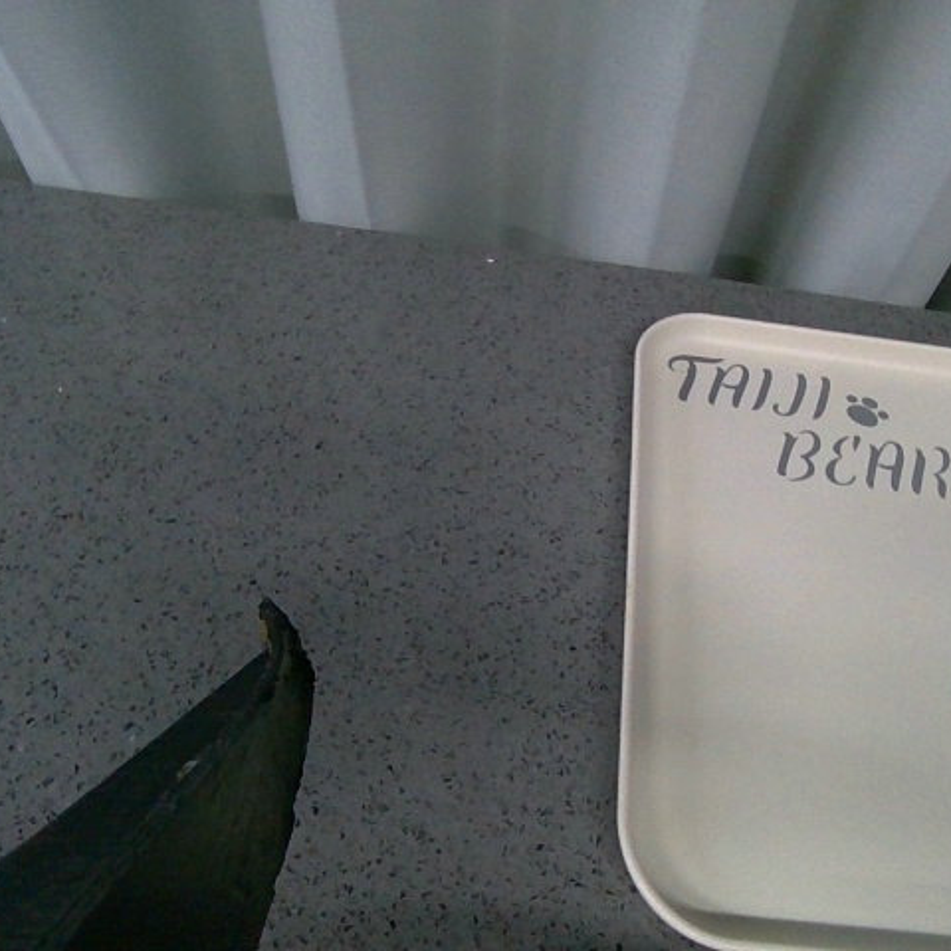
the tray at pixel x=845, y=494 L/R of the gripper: Right.
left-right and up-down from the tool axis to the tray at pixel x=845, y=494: Right 11.6 cm; down 10.6 cm.
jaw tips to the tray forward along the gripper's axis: 22.0 cm.
